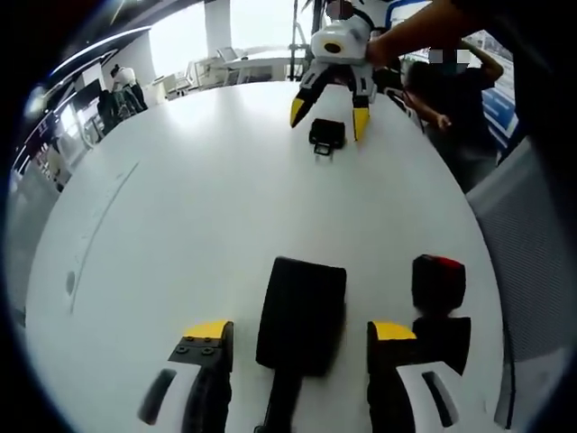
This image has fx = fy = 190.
Does pixel <272, 290> sit beyond the 5 cm mark from the camera? True or false?
=> True.
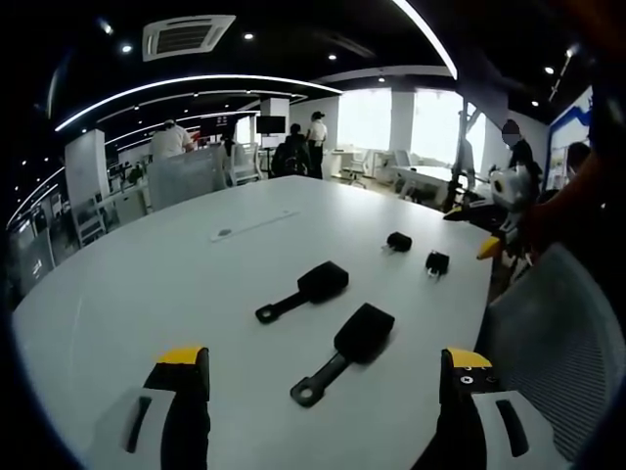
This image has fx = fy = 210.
Does pixel <257, 411> sit beyond the 10 cm mark from the camera? True or false?
=> True.
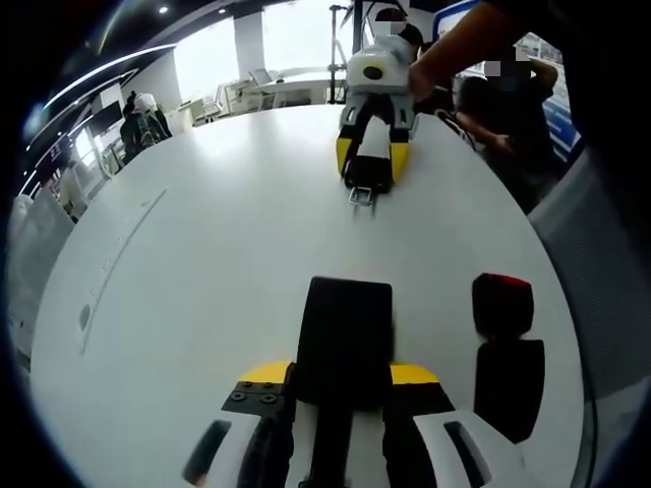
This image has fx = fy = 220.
Does pixel <401, 290> sit beyond the 30 cm mark from the camera? True or false?
=> False.
